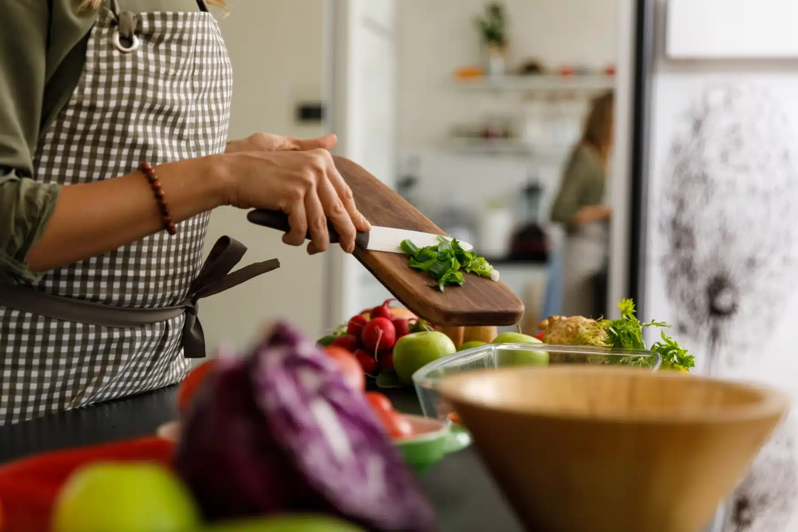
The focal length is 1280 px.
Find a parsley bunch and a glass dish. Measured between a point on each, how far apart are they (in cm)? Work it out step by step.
Parsley bunch: at (445, 262), depth ≈ 120.6 cm
Glass dish: at (515, 358), depth ≈ 111.2 cm
Gap in the image plane ≈ 10.2 cm
Depth gap = 120.6 - 111.2 = 9.4 cm
Distance = √(gap in the image plane² + depth gap²) = √(10.2² + 9.4²) = 13.9 cm
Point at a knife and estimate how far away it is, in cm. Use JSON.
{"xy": [361, 239], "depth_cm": 123.8}
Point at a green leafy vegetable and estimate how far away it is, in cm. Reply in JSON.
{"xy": [634, 340], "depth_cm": 118.6}
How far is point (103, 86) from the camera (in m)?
1.221
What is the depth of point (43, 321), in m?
1.225
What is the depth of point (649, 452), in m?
0.741
